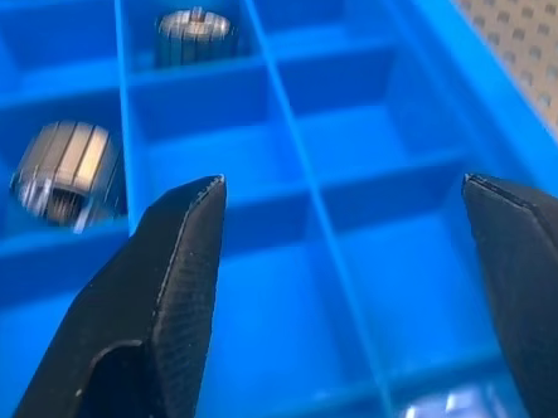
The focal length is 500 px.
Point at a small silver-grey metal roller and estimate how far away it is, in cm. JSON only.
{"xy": [67, 183], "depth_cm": 14.8}
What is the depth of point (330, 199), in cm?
15.1
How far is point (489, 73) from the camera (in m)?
0.146
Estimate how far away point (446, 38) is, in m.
0.156
